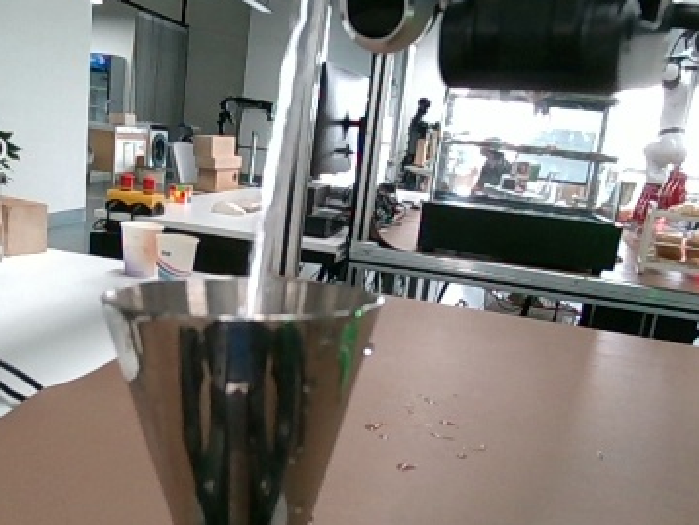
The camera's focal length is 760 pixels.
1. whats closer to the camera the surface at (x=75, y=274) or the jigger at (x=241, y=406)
It looks like the jigger at (x=241, y=406) is nearer.
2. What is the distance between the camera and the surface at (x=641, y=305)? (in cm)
That's 182.7 centimeters.
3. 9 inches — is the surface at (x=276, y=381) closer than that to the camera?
Yes.
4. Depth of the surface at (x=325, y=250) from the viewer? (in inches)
76.1 inches.
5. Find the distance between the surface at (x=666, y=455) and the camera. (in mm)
Depth: 744 millimeters.
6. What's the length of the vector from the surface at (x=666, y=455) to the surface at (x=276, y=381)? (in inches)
About 28.9 inches.
